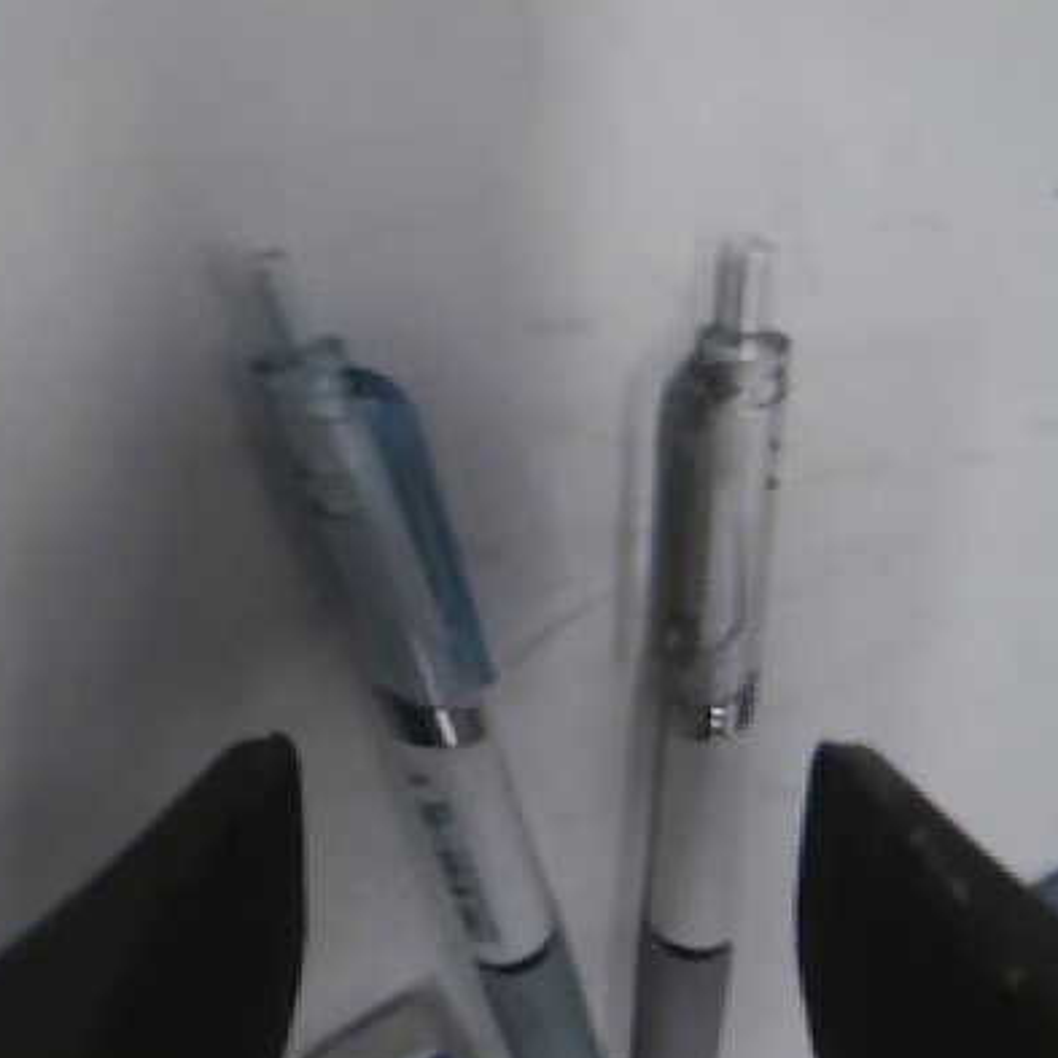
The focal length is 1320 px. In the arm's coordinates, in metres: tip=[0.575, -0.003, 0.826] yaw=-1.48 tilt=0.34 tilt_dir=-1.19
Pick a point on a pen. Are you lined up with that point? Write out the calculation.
Pen: at (722, 410)
Where the gripper would land: (437, 692)
Gap right in the picture ≈ 0.037 m
Gap up in the picture ≈ 0.032 m
Picture right, in the arm's axes = (cos(yaw), sin(yaw)) = (cos(-1.48), sin(-1.48)) = (0.091, -0.996)
Picture up, in the arm's axes = (-sin(yaw), cos(yaw)) = (0.996, 0.091)
Move = gap right × picture right + gap up × picture up = 0.037 × (0.091, -0.996) + 0.032 × (0.996, 0.091) = (0.035, -0.034) m
Target = tip + move = (0.575, -0.003) + (0.035, -0.034) = (0.610, -0.037) m
Length of the move = √(0.035² + (-0.034)²) = 0.049 m
Lined up (within 0.02 m)? 0.049 ≥ 0.02, so no
